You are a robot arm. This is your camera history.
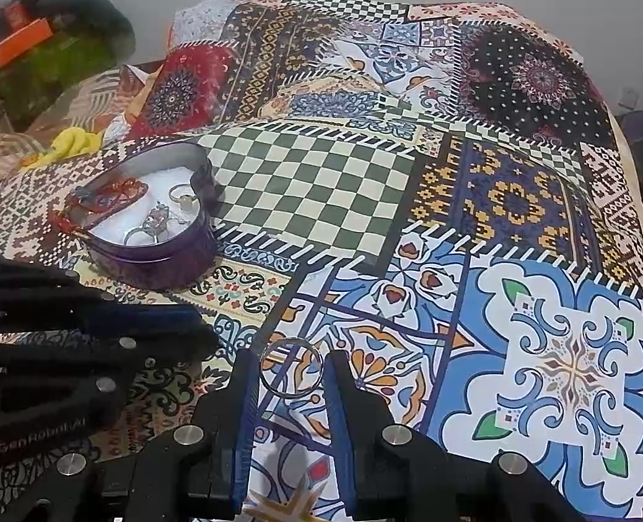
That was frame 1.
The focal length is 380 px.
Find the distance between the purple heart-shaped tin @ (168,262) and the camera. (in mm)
188 mm
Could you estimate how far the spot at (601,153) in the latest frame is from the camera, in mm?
395 mm
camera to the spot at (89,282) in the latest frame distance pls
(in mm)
201 mm
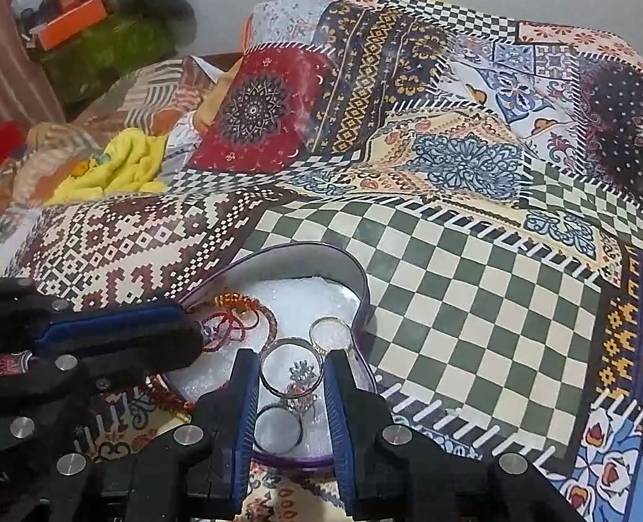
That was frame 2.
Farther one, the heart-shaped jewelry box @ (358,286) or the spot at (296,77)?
the spot at (296,77)
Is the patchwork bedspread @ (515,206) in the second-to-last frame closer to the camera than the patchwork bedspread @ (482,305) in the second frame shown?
no
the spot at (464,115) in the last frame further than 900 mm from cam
no
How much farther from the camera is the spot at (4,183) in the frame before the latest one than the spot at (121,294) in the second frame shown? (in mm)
96 mm
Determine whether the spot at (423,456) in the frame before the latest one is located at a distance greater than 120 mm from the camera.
no
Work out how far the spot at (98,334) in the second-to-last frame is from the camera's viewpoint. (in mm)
140 mm
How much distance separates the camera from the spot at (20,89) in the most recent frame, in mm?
1193 mm
